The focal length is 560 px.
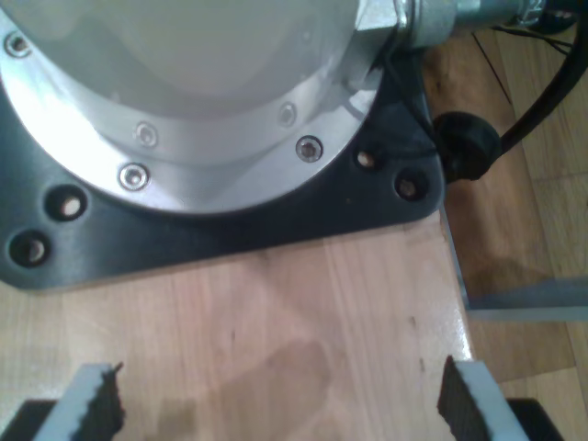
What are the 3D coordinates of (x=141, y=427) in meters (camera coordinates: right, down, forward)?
(-0.048, 0.063, 0.175)

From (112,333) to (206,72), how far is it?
0.116m

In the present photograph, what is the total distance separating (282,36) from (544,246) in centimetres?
113.0

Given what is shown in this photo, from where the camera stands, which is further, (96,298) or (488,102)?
(488,102)

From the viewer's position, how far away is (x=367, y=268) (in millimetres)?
191

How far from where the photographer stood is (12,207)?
0.573 feet

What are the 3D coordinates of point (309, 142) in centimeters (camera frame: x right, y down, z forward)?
(0.4, -2.2, 15.1)

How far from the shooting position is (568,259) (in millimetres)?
1102

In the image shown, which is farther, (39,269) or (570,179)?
(570,179)

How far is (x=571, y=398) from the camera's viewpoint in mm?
1037

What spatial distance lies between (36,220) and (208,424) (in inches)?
3.26

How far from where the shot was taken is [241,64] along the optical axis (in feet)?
0.283

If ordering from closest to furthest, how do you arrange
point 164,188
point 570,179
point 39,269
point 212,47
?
point 212,47 → point 164,188 → point 39,269 → point 570,179

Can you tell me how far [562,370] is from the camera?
40.99 inches

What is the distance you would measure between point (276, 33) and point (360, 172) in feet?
0.320

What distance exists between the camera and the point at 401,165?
0.194 meters

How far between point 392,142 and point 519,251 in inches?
38.76

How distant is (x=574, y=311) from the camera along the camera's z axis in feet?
1.973

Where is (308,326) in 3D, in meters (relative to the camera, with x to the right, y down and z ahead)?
(0.004, 0.034, 0.186)

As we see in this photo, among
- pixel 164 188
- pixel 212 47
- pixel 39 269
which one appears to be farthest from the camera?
pixel 39 269

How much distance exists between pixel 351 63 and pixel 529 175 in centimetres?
109.7

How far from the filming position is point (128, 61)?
0.271ft

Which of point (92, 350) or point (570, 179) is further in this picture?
point (570, 179)
